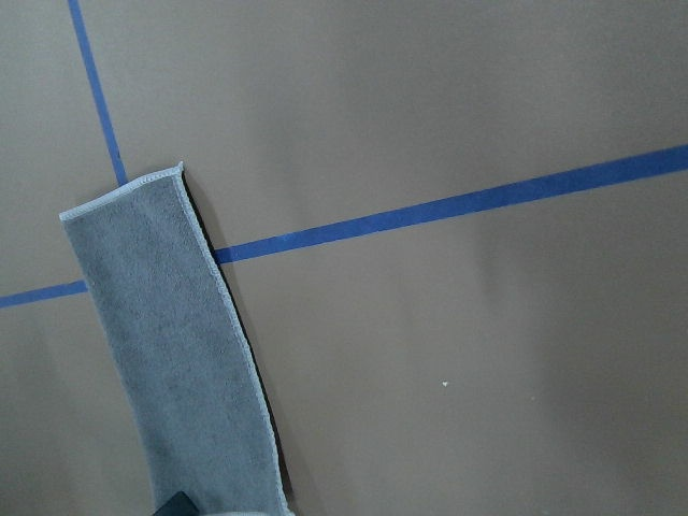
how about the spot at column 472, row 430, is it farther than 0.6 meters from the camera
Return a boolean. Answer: False
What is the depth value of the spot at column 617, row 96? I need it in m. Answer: About 0.211 meters.
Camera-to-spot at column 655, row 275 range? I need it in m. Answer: About 0.217 meters.
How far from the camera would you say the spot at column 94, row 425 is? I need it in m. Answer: About 0.429 meters.
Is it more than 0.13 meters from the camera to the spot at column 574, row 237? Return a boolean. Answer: True
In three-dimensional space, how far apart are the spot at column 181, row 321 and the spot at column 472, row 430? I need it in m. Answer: About 0.207 meters.
